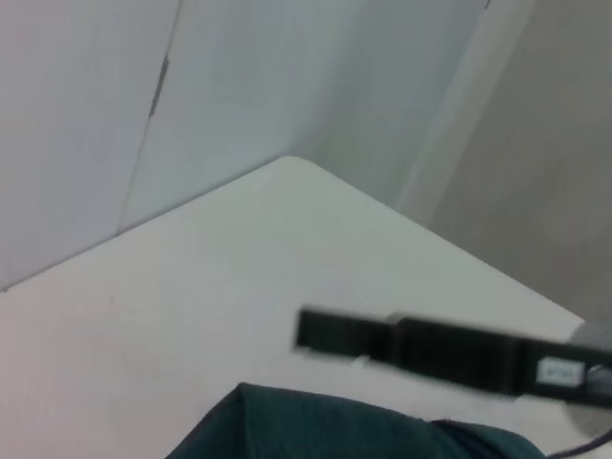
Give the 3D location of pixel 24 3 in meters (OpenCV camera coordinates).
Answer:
(-0.132, -0.107, 0.413)

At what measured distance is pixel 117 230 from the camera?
63.1 centimetres

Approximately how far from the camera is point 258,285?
2.119 feet

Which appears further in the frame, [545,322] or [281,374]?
[545,322]

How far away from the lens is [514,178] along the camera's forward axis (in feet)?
4.57

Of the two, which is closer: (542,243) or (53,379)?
(53,379)

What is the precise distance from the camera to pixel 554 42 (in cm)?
128.3

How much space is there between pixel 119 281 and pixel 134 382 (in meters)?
0.09

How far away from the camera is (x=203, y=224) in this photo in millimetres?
687

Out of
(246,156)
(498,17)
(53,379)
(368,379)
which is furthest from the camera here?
(498,17)

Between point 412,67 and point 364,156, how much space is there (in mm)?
117

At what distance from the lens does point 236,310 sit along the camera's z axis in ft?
2.02

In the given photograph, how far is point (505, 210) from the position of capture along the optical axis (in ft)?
4.67

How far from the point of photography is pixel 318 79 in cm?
77.2

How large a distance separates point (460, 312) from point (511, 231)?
0.76 m

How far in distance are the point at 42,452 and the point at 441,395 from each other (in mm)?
276

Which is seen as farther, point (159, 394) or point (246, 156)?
point (246, 156)

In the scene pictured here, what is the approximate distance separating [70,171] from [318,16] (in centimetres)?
26.2

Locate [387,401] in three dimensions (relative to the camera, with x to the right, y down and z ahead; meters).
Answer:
(0.055, 0.115, 0.588)

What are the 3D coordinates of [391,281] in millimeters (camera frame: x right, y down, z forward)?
(71, 43, 716)

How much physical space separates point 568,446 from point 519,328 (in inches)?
5.22

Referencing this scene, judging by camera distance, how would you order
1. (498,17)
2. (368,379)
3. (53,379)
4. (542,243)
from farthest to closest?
(542,243), (498,17), (368,379), (53,379)

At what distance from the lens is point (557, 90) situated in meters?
1.31
